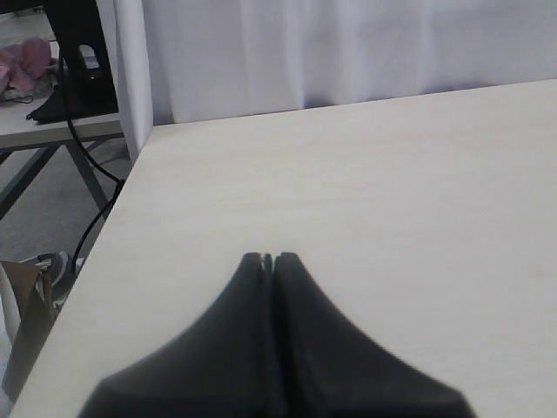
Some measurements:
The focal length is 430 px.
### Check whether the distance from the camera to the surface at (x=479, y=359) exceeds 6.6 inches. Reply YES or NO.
YES

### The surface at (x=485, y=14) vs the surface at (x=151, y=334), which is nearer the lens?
surface at (x=151, y=334)

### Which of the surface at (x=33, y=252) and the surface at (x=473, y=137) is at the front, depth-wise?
surface at (x=473, y=137)

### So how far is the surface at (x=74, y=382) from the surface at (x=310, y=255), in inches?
8.4

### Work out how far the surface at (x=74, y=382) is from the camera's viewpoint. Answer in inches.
12.6

